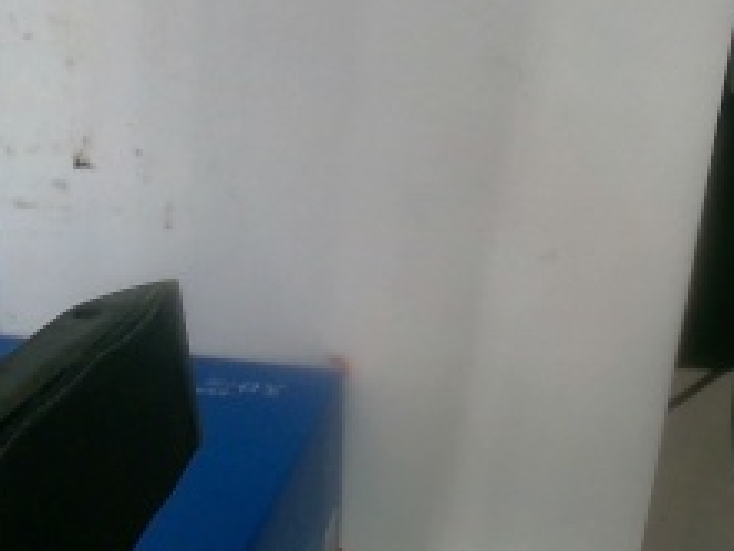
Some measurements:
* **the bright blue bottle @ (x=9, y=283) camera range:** No bright blue bottle visible.
* **pixel (x=556, y=333) camera depth:** 304mm.
